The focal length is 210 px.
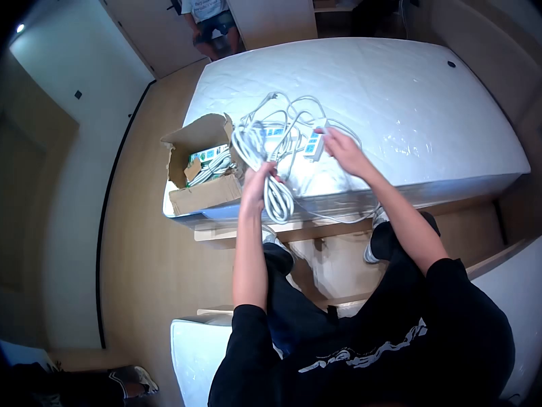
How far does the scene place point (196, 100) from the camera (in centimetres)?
102.3

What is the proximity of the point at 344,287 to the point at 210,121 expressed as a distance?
988 millimetres

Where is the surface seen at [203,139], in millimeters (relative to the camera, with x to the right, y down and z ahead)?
(-289, -268, 817)

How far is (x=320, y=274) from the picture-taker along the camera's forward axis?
3.260ft

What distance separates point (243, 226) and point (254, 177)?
0.10 metres

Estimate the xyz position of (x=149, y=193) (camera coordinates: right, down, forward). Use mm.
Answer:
(-958, -80, 1441)

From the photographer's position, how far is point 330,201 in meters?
0.71

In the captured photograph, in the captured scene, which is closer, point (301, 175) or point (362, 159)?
point (362, 159)

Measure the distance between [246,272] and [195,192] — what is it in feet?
1.25

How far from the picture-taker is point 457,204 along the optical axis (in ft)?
1.85

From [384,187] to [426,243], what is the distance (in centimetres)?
13.5

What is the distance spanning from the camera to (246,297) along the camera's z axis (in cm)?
37.6

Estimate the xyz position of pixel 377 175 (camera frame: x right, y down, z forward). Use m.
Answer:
(0.199, -0.053, 0.353)

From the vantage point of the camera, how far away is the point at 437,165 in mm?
597

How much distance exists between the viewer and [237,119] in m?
0.86

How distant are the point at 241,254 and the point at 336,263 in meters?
0.75

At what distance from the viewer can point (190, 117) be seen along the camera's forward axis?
1.00 m

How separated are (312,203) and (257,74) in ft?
2.46

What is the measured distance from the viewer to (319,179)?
69.6 cm
